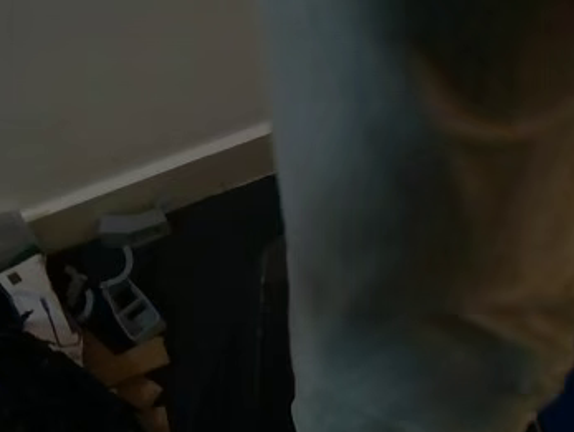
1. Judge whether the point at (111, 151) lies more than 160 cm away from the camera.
No
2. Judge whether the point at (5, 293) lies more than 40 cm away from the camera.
Yes
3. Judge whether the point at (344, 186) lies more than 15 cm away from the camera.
No
